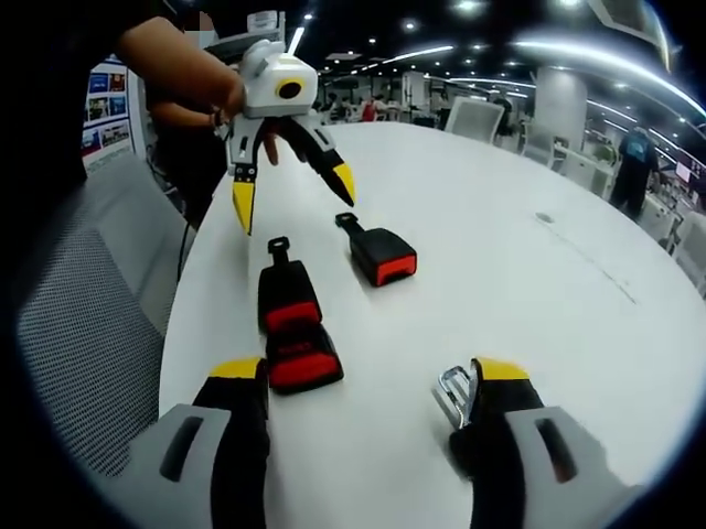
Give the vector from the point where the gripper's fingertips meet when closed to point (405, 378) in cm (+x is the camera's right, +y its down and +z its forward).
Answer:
(3.1, 2.9, 3.3)

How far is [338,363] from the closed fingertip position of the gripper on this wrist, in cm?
3.1

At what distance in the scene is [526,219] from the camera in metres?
0.342

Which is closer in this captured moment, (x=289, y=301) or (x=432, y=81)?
(x=289, y=301)

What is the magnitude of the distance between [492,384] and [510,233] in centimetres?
31.3

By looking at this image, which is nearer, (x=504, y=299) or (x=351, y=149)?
(x=504, y=299)

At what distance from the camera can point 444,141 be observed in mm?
915

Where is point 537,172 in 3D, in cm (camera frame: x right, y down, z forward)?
(64.5, -31.7, 61.7)

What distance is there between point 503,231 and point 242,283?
14.68 inches

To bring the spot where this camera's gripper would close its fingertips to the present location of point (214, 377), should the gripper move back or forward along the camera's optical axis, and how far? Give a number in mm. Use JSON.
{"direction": "back", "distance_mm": 52}

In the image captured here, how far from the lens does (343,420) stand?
0.135 meters

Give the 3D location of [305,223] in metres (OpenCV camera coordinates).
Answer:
(-0.084, -0.056, 0.348)

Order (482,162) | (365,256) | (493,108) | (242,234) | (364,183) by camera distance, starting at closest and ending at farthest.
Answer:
(365,256), (242,234), (364,183), (482,162), (493,108)

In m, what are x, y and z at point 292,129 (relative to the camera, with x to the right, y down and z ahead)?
(-0.075, -0.147, 0.225)

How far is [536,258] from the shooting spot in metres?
0.257

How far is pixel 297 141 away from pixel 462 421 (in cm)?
30.6

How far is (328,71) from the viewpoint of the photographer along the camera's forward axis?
193.18 inches

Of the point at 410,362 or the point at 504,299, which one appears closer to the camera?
the point at 410,362

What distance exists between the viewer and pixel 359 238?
261mm

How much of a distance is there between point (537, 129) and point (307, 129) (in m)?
3.680

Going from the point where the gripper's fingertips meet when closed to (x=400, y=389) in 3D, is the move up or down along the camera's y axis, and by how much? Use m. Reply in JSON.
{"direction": "down", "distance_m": 0.035}

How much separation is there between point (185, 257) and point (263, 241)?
0.141 m

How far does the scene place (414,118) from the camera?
14.532 ft

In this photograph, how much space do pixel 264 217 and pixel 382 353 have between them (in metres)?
0.309

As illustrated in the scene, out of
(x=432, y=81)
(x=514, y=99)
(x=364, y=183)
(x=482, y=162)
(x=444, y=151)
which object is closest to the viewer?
(x=364, y=183)

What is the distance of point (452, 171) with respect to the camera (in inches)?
21.26

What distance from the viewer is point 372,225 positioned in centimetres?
33.3
